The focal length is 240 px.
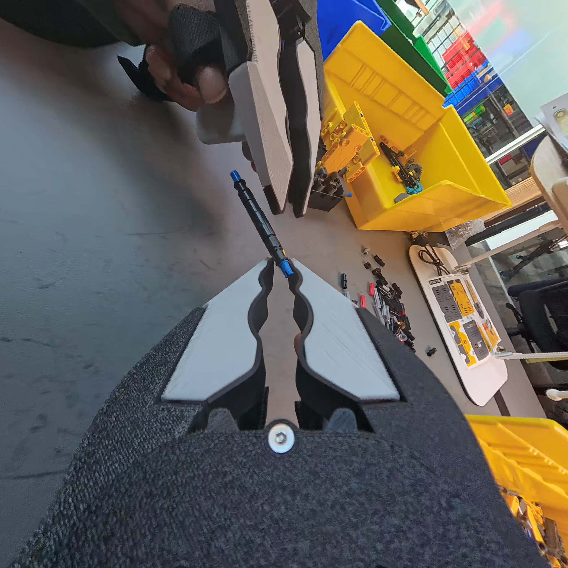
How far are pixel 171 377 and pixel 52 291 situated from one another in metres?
0.100

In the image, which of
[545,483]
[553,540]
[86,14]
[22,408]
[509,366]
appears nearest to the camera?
[22,408]

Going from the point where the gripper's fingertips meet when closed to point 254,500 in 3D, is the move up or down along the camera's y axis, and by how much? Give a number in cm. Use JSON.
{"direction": "down", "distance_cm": 5.3}

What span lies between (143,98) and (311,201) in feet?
0.545

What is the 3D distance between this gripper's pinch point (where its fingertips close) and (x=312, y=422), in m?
0.115

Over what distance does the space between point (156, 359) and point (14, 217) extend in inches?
4.85

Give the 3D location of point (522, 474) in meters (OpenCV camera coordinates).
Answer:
(0.214, 0.171, 0.214)

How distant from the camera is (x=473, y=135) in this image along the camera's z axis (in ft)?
13.089

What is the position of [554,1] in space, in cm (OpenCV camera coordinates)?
(310.5, -324.4, 273.2)

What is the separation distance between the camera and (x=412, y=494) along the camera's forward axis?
44 mm

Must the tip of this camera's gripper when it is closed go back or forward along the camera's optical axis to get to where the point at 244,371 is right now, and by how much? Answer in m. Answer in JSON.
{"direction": "back", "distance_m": 0.083}

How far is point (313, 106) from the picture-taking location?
14.7 cm

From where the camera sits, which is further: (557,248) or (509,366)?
(557,248)

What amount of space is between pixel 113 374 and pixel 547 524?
45.4cm

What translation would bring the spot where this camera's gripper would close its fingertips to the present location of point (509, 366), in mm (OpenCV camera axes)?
(383, 155, 251)

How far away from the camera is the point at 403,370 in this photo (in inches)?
2.78

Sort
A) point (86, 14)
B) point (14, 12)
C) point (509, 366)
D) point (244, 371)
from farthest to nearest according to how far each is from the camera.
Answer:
point (509, 366) → point (86, 14) → point (14, 12) → point (244, 371)

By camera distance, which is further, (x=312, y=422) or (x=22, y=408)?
(x=312, y=422)

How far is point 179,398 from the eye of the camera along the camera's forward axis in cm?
6.3

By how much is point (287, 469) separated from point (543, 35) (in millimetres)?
5065

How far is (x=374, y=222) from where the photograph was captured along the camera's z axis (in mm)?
275

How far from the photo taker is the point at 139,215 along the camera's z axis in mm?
157

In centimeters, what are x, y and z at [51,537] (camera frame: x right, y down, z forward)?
(-4.1, 4.4, 4.1)

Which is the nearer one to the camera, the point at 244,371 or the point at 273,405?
the point at 244,371

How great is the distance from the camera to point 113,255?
140mm

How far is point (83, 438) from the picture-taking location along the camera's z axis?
0.339 feet

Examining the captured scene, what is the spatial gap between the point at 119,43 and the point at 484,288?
0.645 meters
